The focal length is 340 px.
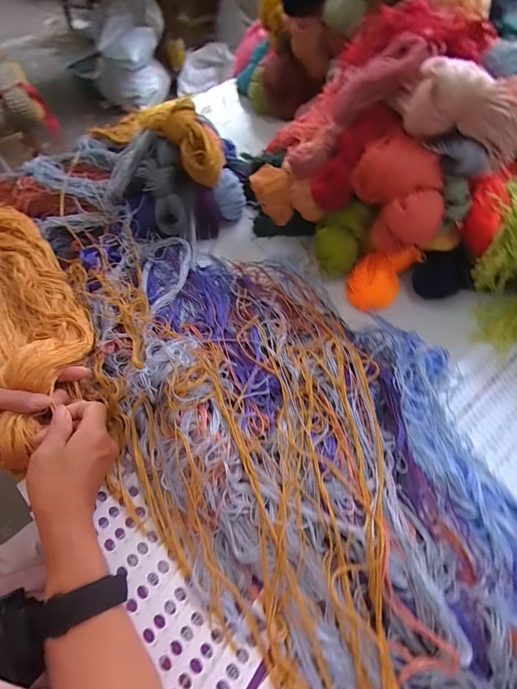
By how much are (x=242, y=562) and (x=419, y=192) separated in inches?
17.18

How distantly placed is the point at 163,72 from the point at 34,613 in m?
2.497

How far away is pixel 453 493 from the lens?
34.1 cm

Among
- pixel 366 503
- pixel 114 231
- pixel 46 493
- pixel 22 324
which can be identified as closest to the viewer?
pixel 46 493

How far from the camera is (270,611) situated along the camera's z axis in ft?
0.952

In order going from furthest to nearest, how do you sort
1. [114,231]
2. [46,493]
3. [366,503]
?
[114,231] → [366,503] → [46,493]

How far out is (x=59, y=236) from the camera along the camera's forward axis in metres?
0.572

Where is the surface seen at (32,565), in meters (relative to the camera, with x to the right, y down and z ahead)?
(-0.273, 0.267, 0.392)

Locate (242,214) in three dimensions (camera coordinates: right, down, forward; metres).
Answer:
(-0.026, -0.210, 0.579)

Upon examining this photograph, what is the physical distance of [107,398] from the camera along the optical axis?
404 mm

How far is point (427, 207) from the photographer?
40.2cm

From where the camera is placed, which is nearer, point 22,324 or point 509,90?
point 509,90

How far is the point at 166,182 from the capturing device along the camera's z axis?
0.510 metres

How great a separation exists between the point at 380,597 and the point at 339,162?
0.471 meters

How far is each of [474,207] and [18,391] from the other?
0.557 meters

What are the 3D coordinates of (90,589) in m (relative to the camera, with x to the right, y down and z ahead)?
(-0.141, 0.205, 0.270)

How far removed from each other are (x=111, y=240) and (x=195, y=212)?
133mm

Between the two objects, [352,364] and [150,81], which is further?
[150,81]

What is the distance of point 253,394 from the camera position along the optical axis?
379 mm

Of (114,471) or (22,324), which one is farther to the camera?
(22,324)

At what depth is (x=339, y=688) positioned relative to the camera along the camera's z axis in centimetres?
26.3

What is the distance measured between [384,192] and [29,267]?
0.497 m

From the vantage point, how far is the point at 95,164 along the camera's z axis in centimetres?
59.4
